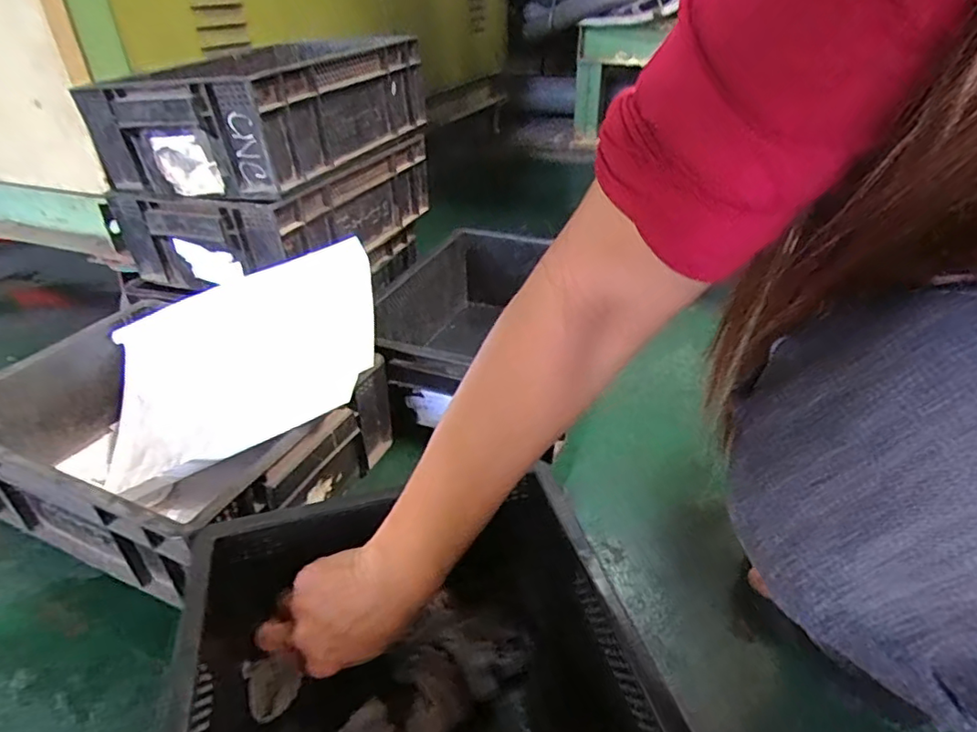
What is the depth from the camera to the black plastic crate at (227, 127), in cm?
72.2
